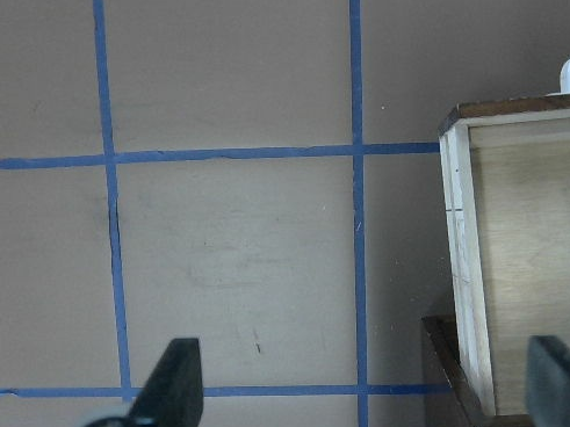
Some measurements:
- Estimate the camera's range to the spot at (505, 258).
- 39 centimeters
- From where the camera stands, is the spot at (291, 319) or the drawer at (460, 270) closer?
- the drawer at (460, 270)
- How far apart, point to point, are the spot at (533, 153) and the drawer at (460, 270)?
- 11 centimeters
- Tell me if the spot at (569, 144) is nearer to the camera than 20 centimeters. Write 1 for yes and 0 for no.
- 0
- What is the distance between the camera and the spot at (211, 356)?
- 55 centimeters
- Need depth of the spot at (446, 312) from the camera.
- 51 centimeters
